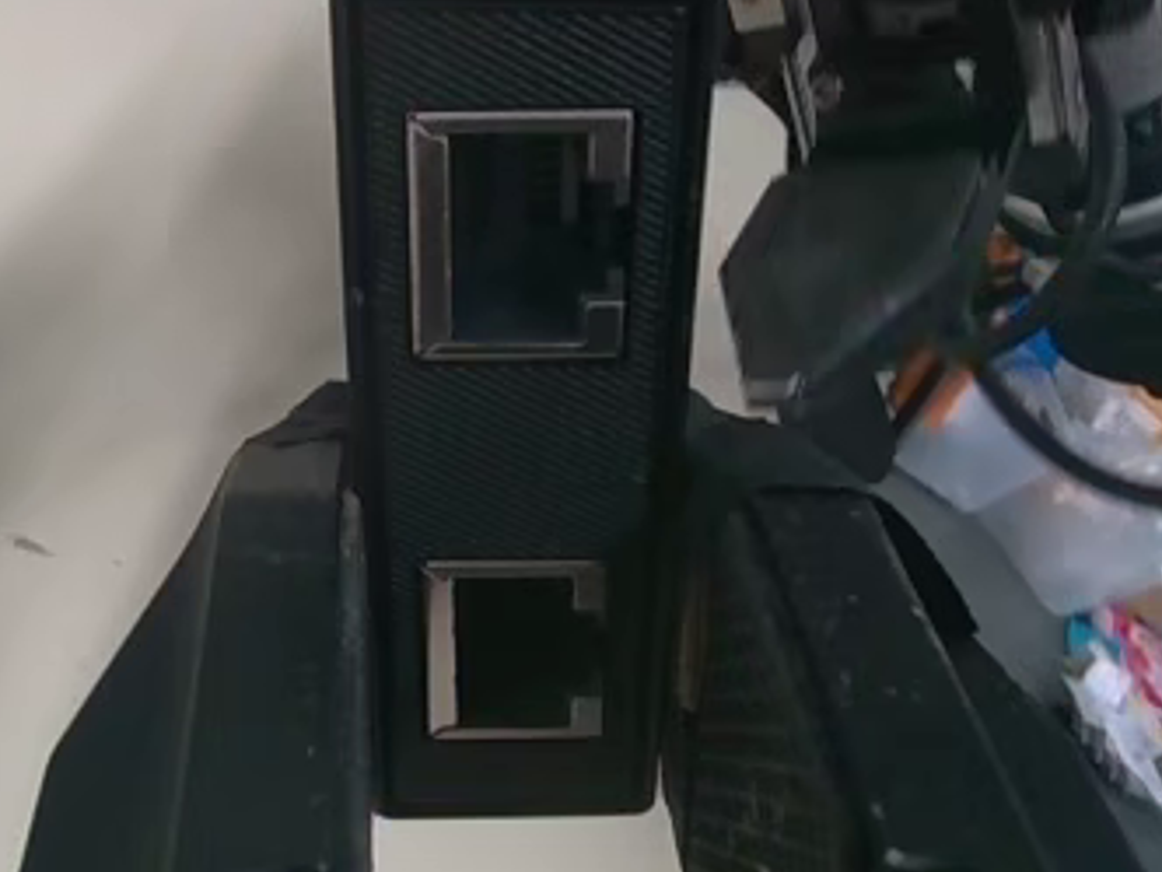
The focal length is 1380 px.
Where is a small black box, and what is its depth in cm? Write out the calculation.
Position in the image: (519, 8)
Opposite edges: (348, 325), (691, 325)
Apparent size = 691 - 348 = 343 px
Real size: about 2.0 cm
Distance = focal length * real size / apparent size = 1380 * 2.0 / 343 = 8.0 cm
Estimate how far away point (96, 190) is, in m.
0.30
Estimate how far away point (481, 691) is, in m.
0.09
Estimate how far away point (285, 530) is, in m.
0.08
